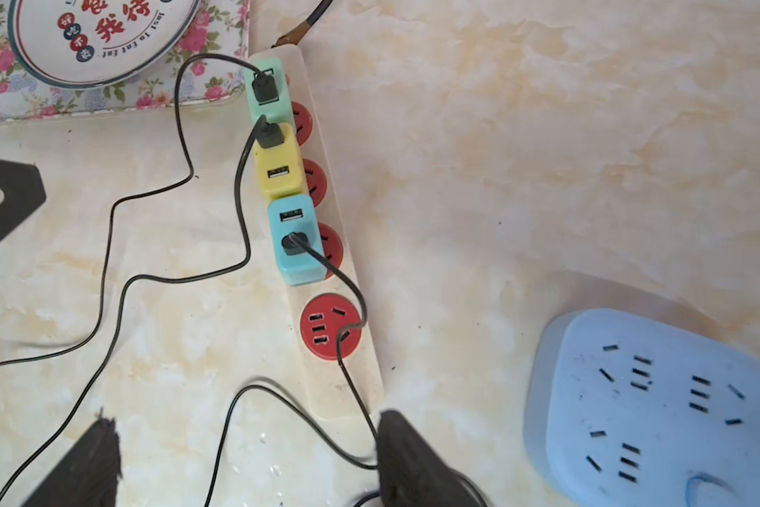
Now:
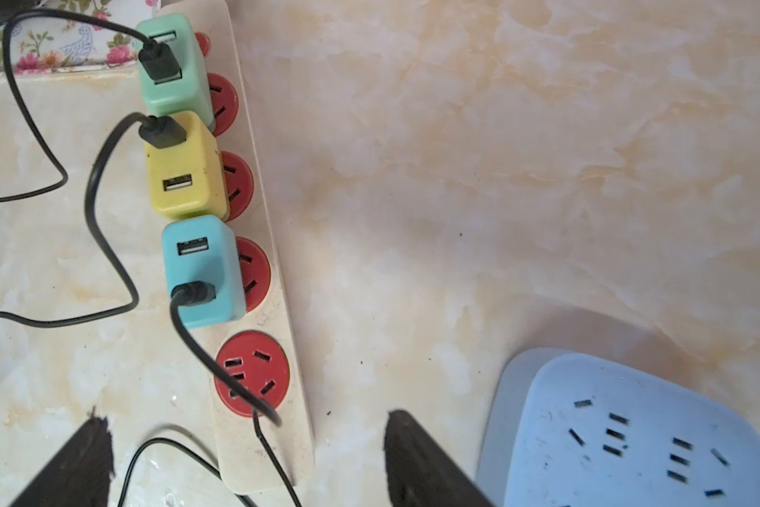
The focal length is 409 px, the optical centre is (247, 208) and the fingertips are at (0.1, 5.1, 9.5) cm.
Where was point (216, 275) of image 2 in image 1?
[310, 234]
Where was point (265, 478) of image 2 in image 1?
[345, 407]
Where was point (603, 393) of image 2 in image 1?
[627, 339]
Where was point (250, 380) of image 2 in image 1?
[330, 331]
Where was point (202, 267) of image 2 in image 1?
[300, 228]
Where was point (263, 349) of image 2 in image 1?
[340, 306]
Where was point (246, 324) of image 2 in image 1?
[325, 288]
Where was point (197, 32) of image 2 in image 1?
[284, 70]
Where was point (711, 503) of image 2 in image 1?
[731, 430]
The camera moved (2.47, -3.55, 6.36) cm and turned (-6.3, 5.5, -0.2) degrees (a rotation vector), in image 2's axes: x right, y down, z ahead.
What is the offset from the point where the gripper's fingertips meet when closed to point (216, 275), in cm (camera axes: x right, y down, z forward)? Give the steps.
In image 1: (310, 234)
Lens distortion: small
With the camera's turn undone = (310, 234) rotated by (6.3, -5.5, 0.2) degrees = (270, 189)
Shift in y = 189 − 275 = -86 px
Pixels from centre = 189 − 208 = -19 px
Depth = (focal length × move down − pixels from centre × move ahead) ÷ shift = (409 × (-3.55) − (-19) × 6.36) ÷ (-86) = (-1451.95 − (-120.84)) ÷ (-86) = -1331.11 ÷ (-86) = 15.5 cm
Right of the camera = (x − centre x) × depth ÷ focal length = (216 − 247) × 15.5 ÷ 409 = -1.2 cm
Down from the camera = (y − centre y) × depth ÷ focal length = (275 − 208) × 15.5 ÷ 409 = 2.5 cm
From the fingertips = (right, down, depth) − fingertips = (-1.2, 2.5, 15.5) − (0.1, 5.1, 9.5) = (-1.3, -2.6, 6.0) cm
Between the fingers? no
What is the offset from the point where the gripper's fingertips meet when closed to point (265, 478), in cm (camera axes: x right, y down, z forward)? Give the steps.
In image 1: (345, 407)
Lens distortion: small
With the camera's turn undone = (345, 407) rotated by (6.3, -5.5, 0.2) degrees = (300, 351)
Shift in y = 351 − 478 = -127 px
Pixels from centre = 351 − 208 = 143 px
Depth = (focal length × move down − pixels from centre × move ahead) ÷ shift = (409 × (-3.55) − 143 × 6.36) ÷ (-127) = (-1451.95 − 909.48) ÷ (-127) = -2361.43 ÷ (-127) = 18.6 cm
Right of the camera ≈ 0.8 cm
Down from the camera ≈ 11.5 cm
From the fingertips = (right, down, depth) − fingertips = (0.8, 11.5, 18.6) − (0.1, 5.1, 9.5) = (0.7, 6.4, 9.1) cm
Between the fingers? no
